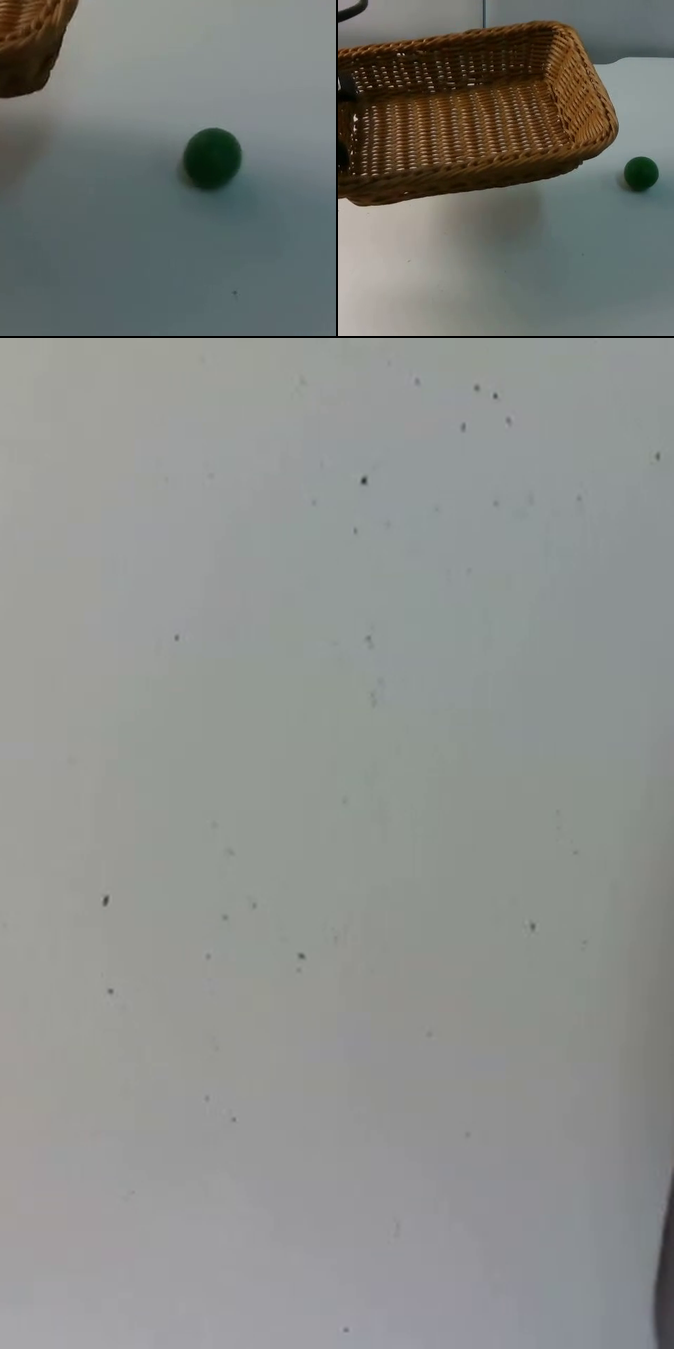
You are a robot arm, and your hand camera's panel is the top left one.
Input: Teleop here, how wide is the ball at (x=212, y=158) so I can set the jaws?
Output: Approx. 4.3 cm.
Input: How far away does the ball at (x=212, y=158) sit from the point where this was shot?
Output: Approx. 49.1 cm.
